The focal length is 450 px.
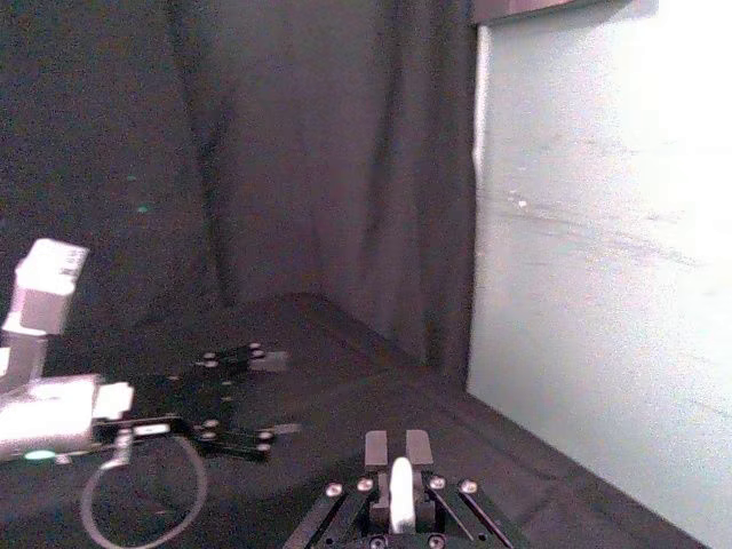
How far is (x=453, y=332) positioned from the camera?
35.72 inches

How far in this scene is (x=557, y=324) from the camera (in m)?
0.766

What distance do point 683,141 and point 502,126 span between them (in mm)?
280

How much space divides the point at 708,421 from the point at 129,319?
868mm

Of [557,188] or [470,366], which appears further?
[470,366]

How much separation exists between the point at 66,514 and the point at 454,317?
2.221ft

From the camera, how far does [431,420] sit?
531 millimetres

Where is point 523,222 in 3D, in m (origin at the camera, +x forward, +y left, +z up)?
(0.776, -0.272, 0.091)

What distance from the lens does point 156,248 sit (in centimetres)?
71.0

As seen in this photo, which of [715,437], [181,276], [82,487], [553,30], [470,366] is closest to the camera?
[82,487]

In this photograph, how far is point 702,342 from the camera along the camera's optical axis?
0.592 meters

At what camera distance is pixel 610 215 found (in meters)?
0.652

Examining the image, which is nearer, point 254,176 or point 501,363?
point 254,176

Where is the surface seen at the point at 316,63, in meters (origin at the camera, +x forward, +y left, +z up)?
(0.711, 0.078, 0.336)

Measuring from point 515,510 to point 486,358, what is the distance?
0.511 meters

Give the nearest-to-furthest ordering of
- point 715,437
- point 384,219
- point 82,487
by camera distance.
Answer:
point 82,487, point 715,437, point 384,219

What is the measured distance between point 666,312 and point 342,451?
1.587ft

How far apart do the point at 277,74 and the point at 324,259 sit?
0.327 meters

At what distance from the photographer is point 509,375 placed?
2.892 ft

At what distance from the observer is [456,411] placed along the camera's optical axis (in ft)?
1.785

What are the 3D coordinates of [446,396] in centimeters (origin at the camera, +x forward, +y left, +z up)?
(56.8, -10.2, -15.3)

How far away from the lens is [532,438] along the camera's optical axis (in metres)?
0.500
